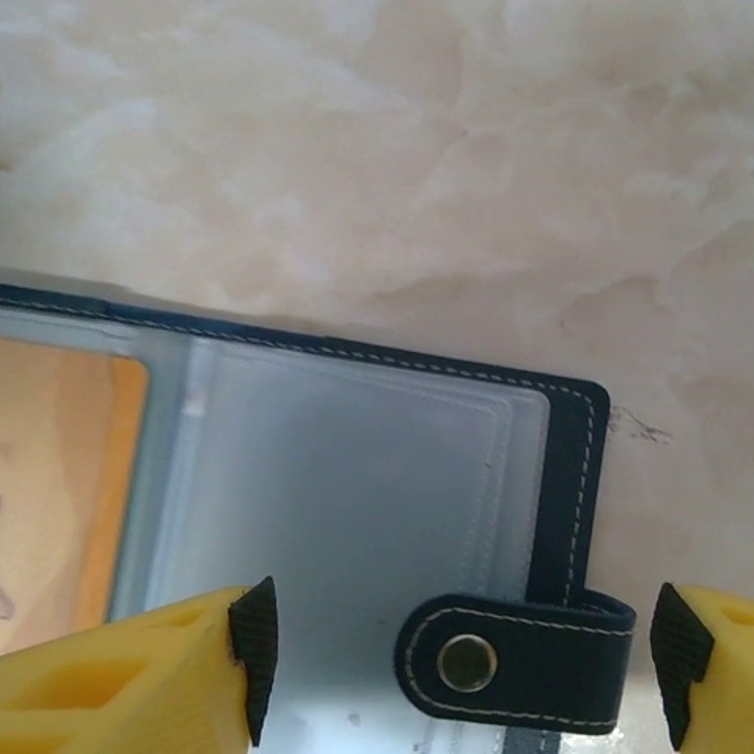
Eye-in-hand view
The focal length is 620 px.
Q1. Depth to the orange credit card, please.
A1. about 0.115 m

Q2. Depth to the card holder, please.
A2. about 0.117 m

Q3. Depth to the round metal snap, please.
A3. about 0.105 m

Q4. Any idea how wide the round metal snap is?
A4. about 0.010 m

